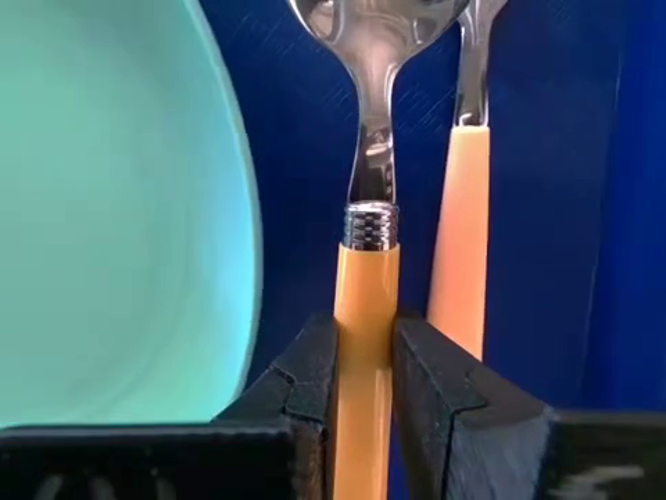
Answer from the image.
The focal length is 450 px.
d(the fork near (459, 238), the spoon near (368, 165)): 56 mm.
the fork near (459, 238) depth estimate: 141 mm.
the spot at (24, 290) depth estimate: 160 mm.
the spoon near (368, 165) depth from viewpoint: 97 mm.
measured depth of the spot at (163, 252): 152 mm.
camera distance the spot at (211, 259) minus the spot at (473, 422): 85 mm.
